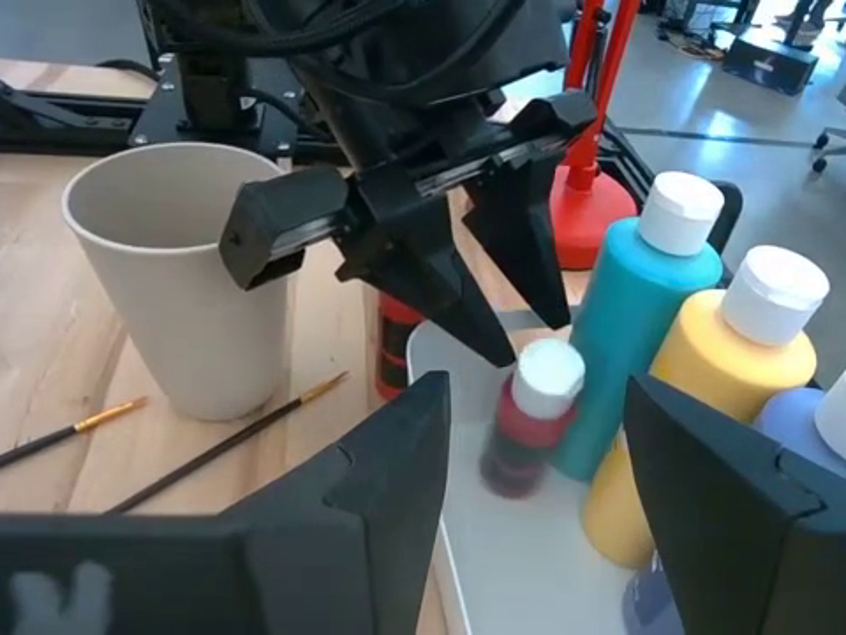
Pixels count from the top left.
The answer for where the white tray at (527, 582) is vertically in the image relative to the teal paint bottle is down.
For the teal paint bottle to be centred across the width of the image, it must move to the left.
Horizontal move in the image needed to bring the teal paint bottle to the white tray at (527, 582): left.
